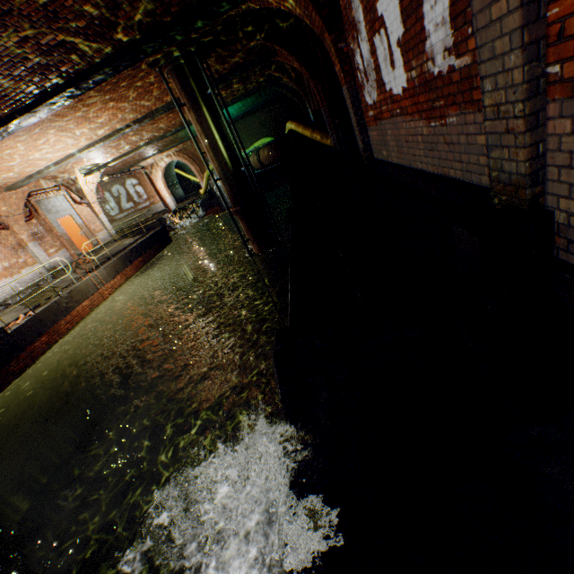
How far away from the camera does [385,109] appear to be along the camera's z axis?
471 centimetres

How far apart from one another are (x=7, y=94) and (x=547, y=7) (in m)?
8.25

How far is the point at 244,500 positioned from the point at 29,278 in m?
12.9

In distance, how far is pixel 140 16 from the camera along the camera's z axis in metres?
5.04

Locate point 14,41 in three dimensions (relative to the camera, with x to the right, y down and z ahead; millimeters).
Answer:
(-4346, -3916, 4582)

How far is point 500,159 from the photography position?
6.98 feet

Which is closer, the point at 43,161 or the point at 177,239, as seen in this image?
the point at 43,161

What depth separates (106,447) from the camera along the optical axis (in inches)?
396

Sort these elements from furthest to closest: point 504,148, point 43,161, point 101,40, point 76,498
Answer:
point 43,161 → point 76,498 → point 101,40 → point 504,148

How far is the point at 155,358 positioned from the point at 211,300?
217 inches

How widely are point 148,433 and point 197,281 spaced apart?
12.8 metres

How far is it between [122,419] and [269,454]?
6.70 metres

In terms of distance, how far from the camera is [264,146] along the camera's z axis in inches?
581

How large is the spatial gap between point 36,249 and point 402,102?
15964mm

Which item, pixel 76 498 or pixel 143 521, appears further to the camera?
pixel 76 498

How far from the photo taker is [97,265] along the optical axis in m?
14.5

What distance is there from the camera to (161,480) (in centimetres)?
872

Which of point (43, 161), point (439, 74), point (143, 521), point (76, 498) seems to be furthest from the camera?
point (43, 161)

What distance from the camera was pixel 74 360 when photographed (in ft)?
35.9

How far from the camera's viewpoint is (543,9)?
60.9 inches

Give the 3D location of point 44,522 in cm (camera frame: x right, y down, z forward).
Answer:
(-685, 665, 810)

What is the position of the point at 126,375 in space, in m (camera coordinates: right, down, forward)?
(-7.17, 3.96, 12.85)

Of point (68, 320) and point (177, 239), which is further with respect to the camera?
point (177, 239)
